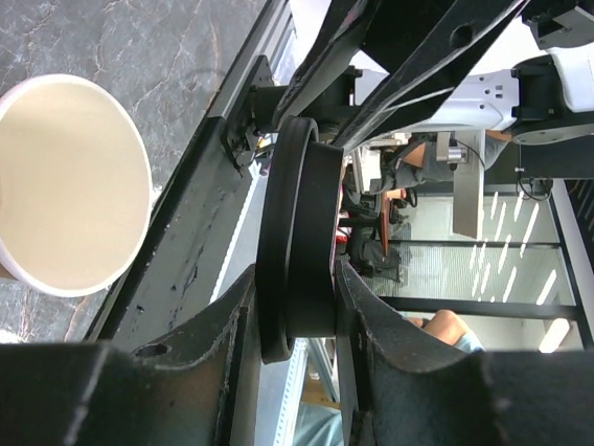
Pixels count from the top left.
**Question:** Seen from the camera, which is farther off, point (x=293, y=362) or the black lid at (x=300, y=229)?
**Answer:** Point (x=293, y=362) is the farther one.

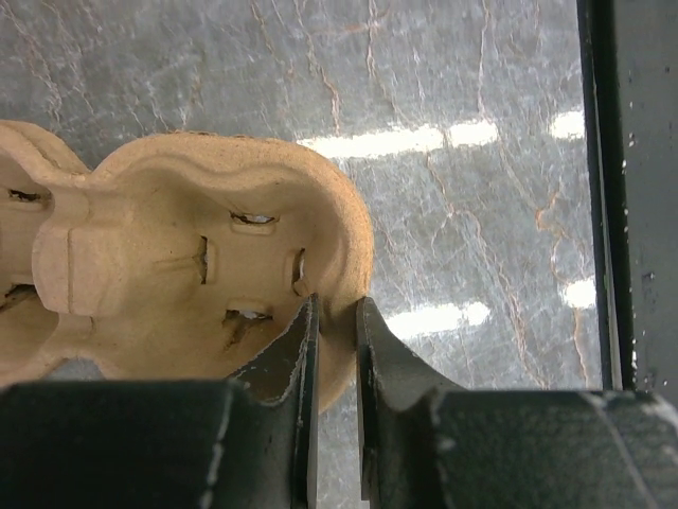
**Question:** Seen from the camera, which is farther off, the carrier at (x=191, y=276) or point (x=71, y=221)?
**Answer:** The carrier at (x=191, y=276) is the farther one.

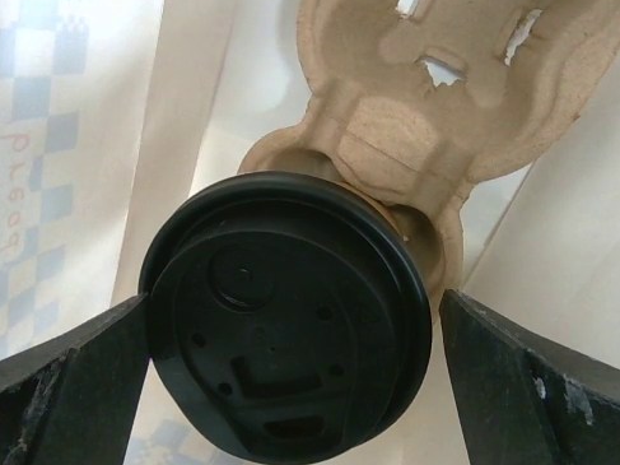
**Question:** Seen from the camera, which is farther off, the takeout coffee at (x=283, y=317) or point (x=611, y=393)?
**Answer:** The takeout coffee at (x=283, y=317) is the farther one.

